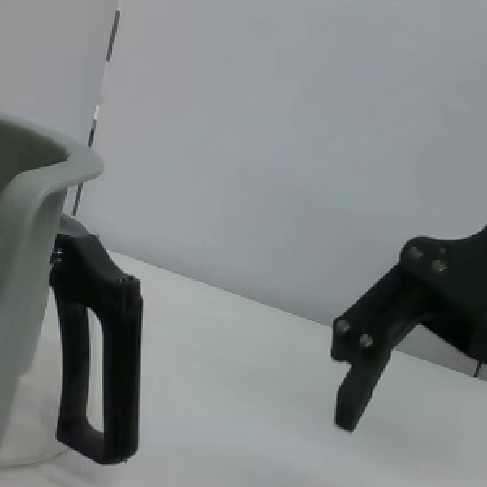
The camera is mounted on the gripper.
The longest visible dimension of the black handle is eleven centimetres.
